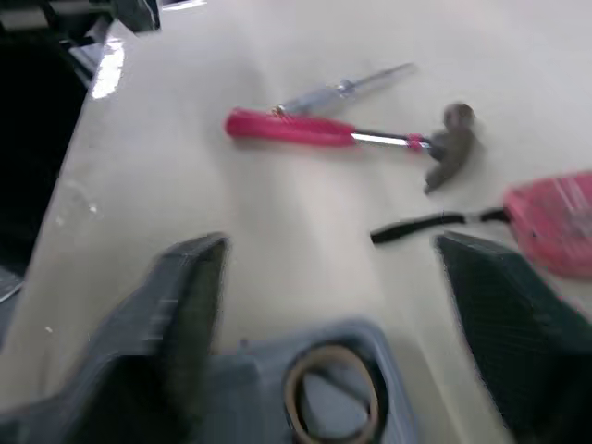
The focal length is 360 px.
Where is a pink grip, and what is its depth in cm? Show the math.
Pixel: (243, 122)
Endpoints: (227, 121), (351, 134)
Apparent size = √((351 - 227)² + (134 - 121)²) = 125 px
Real size ≈ 9.4 cm
Depth = focal length · real size / apparent size = 360 · 9.4 / 125 = 27.1 cm
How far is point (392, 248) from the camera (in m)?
0.205
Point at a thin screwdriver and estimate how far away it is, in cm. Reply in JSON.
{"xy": [324, 97], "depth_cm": 30.3}
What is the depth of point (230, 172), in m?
0.264
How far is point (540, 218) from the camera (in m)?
0.188
